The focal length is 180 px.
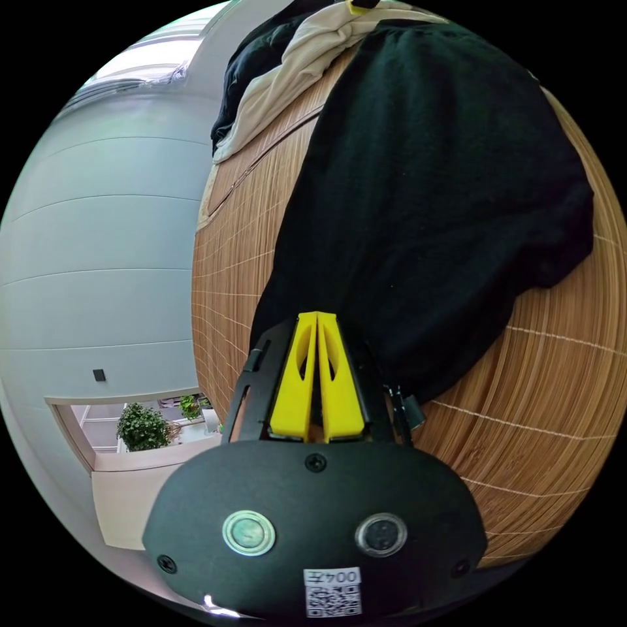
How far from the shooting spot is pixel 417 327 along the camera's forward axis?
0.126 m

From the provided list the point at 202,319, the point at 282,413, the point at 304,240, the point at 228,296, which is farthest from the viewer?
the point at 202,319

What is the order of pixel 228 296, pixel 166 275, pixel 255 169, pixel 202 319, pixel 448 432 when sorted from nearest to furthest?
pixel 448 432
pixel 255 169
pixel 228 296
pixel 202 319
pixel 166 275

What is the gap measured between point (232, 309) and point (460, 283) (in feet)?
1.613

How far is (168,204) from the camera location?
1.149 meters

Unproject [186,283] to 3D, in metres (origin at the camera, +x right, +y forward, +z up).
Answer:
(-1.220, 1.439, 0.312)

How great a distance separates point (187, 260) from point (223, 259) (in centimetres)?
130.2

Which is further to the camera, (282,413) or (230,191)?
(230,191)

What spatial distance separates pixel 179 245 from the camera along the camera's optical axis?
1328 millimetres

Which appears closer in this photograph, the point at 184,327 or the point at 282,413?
the point at 282,413

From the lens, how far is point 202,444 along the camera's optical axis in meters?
1.952

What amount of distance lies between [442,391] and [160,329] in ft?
6.428

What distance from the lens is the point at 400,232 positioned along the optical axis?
13.5 centimetres

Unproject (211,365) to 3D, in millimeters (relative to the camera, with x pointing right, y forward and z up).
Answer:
(-494, 753, -220)

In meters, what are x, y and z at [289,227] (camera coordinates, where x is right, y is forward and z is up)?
(-0.039, 0.229, 0.120)

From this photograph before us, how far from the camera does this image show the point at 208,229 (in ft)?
2.402

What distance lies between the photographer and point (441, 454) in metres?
0.122

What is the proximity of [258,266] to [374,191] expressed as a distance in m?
0.259

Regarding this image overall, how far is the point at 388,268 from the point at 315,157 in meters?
0.183

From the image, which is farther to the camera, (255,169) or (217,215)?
(217,215)

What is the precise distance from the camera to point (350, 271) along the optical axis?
17.6cm

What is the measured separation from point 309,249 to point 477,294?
17.9 cm

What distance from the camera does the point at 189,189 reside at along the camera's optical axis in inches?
48.49
